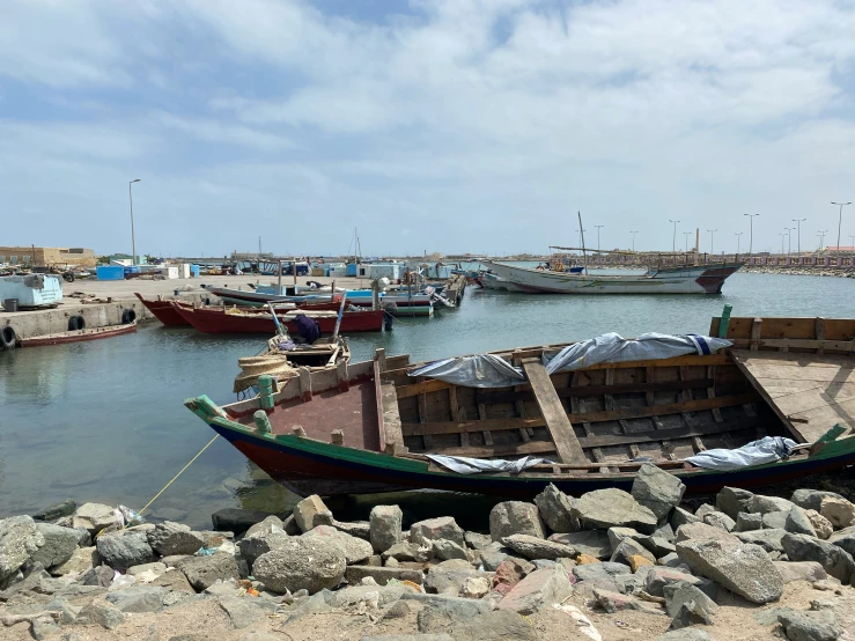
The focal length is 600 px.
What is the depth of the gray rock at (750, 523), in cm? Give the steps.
Edges: (735, 521), (761, 521)
Actual size ≈ 29.7 cm
Size in pixels = 761 − 735 = 26 px
Depth = focal length × actual size / size in pixels = 600 × 29.7 / 26 = 685.4 cm
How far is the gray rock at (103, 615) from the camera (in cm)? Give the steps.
Edges: (79, 611), (124, 621)
Actual size ≈ 34.7 cm
Size in pixels = √((124 − 79)² + (621 − 611)²) = 46 px
Depth = focal length × actual size / size in pixels = 600 × 34.7 / 46 = 452.6 cm
